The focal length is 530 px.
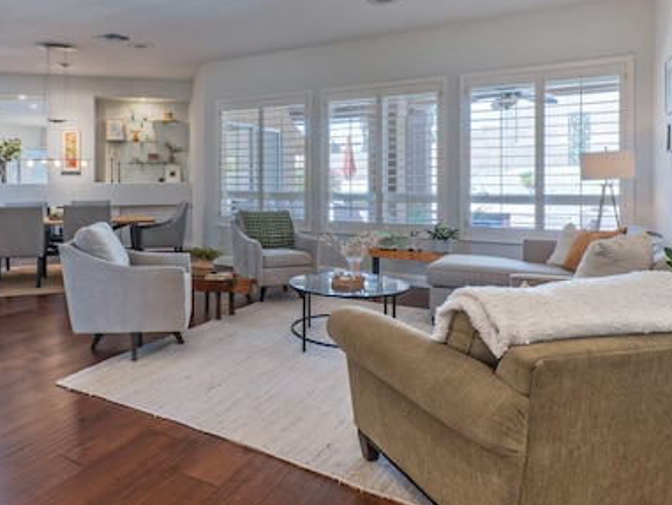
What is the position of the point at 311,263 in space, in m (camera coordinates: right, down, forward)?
(-0.27, 0.10, 5.21)

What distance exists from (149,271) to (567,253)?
3100 millimetres

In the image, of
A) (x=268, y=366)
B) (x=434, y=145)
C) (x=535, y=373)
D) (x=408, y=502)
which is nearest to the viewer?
(x=535, y=373)

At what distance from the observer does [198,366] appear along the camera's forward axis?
3222 millimetres

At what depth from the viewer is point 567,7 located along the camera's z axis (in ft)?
17.0

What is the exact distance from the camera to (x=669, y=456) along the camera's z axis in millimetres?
1699

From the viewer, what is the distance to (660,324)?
62.0 inches

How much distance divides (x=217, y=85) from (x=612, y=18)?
4401mm

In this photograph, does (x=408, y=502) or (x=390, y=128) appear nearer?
(x=408, y=502)

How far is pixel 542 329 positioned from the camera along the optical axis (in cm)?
150

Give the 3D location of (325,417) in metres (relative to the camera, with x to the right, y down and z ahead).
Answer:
(-0.07, 0.80, 2.68)

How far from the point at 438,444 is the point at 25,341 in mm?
3134

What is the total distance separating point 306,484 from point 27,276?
524cm

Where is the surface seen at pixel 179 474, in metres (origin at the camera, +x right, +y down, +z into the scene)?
(-0.64, 0.89, 2.11)

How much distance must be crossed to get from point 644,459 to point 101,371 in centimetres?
266

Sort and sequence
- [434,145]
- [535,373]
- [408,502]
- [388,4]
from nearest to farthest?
[535,373] < [408,502] < [388,4] < [434,145]

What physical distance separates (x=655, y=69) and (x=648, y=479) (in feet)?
14.1

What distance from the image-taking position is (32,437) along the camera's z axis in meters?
2.28

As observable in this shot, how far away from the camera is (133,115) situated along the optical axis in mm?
8057

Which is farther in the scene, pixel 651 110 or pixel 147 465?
pixel 651 110

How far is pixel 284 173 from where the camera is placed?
256 inches

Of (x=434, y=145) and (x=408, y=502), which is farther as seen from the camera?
(x=434, y=145)

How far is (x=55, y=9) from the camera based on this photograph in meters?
4.42
